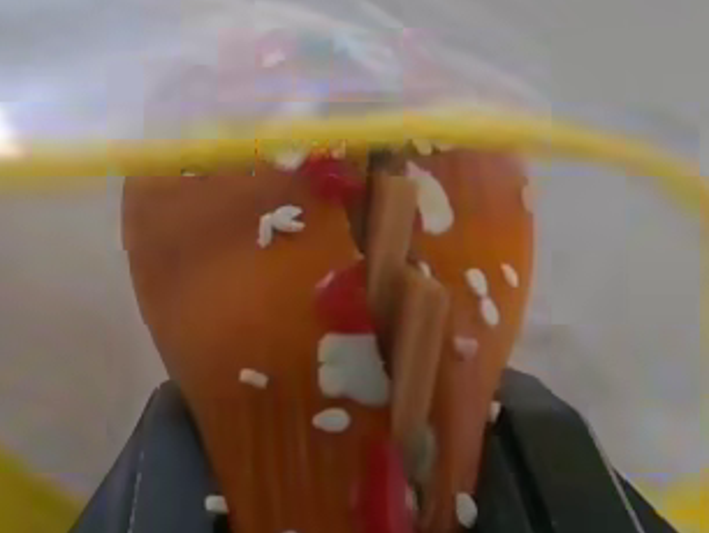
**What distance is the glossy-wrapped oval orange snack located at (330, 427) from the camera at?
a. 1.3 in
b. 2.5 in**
b

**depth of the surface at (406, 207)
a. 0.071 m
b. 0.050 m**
a

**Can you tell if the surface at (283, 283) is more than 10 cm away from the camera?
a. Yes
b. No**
b

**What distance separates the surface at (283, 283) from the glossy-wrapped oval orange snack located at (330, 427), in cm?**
1.1 cm

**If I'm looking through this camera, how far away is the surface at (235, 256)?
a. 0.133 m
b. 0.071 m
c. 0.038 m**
b

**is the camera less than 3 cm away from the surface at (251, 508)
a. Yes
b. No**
b

